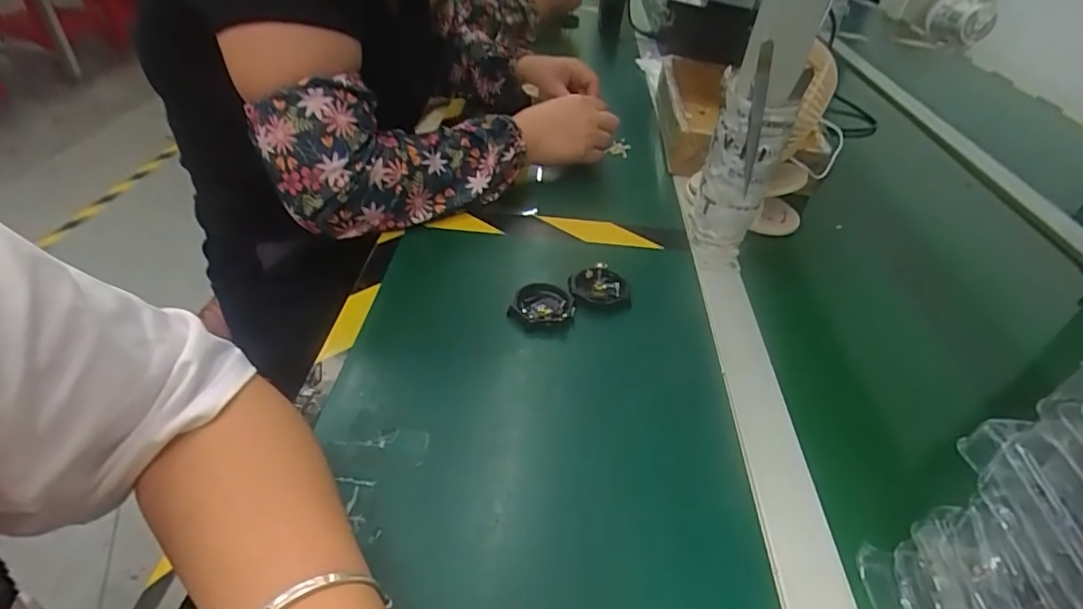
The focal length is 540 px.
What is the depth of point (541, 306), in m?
0.444
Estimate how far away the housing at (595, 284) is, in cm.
47.8
